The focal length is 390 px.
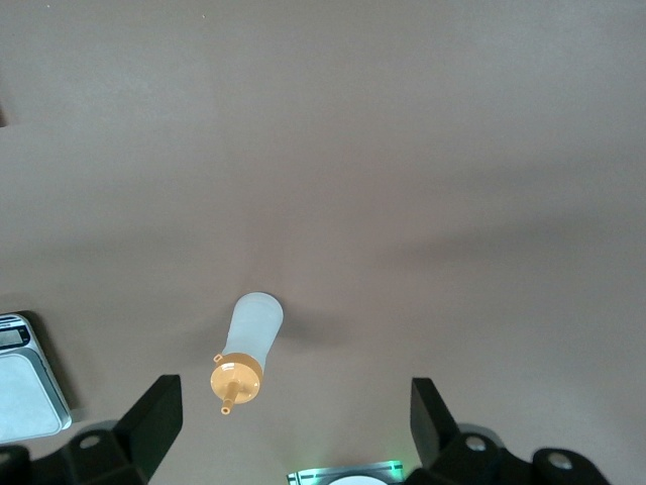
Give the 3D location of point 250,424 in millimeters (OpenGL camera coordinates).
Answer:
(-121, -293, -631)

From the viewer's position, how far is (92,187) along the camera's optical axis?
50.8 centimetres

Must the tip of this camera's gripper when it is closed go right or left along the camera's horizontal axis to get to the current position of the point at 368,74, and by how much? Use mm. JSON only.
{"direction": "right", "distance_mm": 63}

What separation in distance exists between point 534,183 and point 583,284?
0.174 metres

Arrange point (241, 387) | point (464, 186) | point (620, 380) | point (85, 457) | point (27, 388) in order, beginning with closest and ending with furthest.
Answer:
point (85, 457) → point (241, 387) → point (464, 186) → point (27, 388) → point (620, 380)

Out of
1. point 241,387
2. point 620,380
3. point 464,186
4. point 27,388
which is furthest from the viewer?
point 620,380

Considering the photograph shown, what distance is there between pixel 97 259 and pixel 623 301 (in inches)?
29.69

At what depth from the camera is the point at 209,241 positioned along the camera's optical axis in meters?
0.532

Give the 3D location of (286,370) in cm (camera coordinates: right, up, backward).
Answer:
(-6.0, -19.3, -59.9)

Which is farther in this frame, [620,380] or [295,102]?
[620,380]

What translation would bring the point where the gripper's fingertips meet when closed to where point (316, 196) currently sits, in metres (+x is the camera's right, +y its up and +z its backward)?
(-0.001, 0.122, -0.349)

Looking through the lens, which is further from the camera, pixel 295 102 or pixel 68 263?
pixel 68 263

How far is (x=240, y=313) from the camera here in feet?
1.687

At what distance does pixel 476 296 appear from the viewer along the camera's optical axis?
0.560 metres

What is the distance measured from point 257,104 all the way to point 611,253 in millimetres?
519

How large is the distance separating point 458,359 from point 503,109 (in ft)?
1.183

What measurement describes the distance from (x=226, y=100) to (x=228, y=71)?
3.3cm

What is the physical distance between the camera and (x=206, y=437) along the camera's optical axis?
0.639 metres

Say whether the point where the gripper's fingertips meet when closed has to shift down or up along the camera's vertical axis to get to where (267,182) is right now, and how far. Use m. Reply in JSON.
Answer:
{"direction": "up", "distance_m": 0.140}

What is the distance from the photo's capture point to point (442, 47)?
1.500ft

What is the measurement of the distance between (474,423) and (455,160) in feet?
1.412

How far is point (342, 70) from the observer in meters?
0.465

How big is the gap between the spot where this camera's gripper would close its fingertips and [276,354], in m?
0.443

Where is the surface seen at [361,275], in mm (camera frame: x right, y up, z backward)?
(51, -44, -549)

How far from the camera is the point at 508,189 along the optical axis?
51.1cm

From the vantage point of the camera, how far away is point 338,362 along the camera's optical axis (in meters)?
0.595

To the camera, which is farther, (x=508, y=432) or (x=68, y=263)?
(x=508, y=432)
